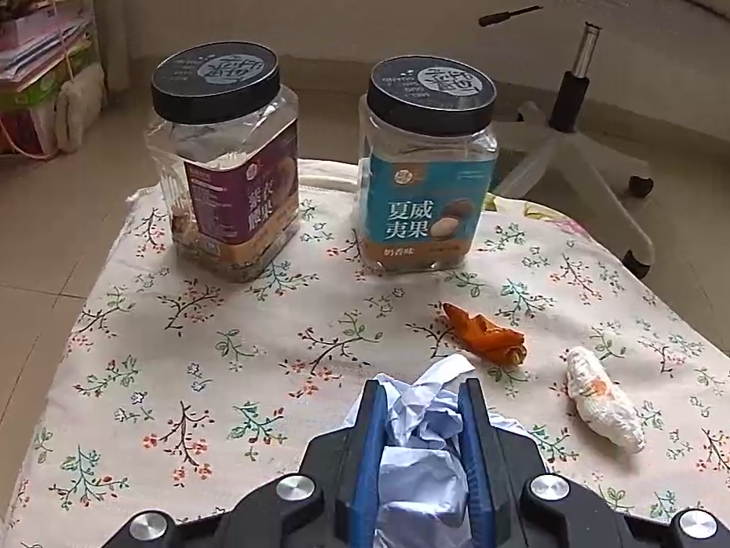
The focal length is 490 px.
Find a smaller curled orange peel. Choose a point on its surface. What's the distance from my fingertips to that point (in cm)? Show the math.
Where the fingertips would meet: at (421, 404), depth ≈ 13.1 cm
Smaller curled orange peel: at (485, 337), depth ≈ 35.3 cm
Forward = object depth - fingertip depth = 35.3 - 13.1 = 22.2 cm
Right of the fingertips ≈ 4.6 cm
Down from the fingertips ≈ 0.9 cm
Distance = sqrt(forward^2 + right^2 + down^2) = sqrt(22.2^2 + 4.6^2 + 0.9^2) = 22.7 cm
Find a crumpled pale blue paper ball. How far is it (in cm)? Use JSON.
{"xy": [424, 488], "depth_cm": 9.6}
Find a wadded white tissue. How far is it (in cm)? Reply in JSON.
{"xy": [604, 399], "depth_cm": 32.2}
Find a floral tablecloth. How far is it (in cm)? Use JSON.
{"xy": [245, 386], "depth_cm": 31.4}
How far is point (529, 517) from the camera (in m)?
0.07
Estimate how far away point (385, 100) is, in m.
0.31
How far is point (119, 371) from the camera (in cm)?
30.0
